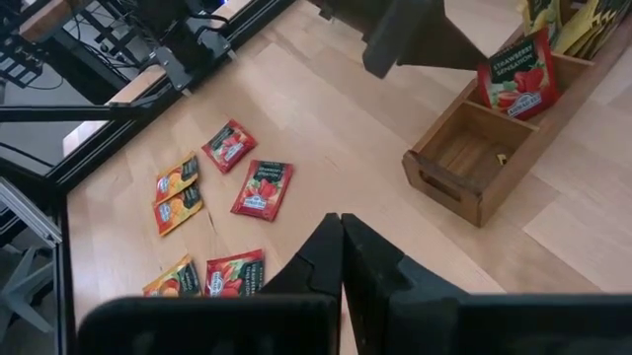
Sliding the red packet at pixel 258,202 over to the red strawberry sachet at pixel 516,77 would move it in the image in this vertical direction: up.
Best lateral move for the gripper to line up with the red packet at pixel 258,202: left.
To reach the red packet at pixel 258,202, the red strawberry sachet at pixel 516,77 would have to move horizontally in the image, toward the left.
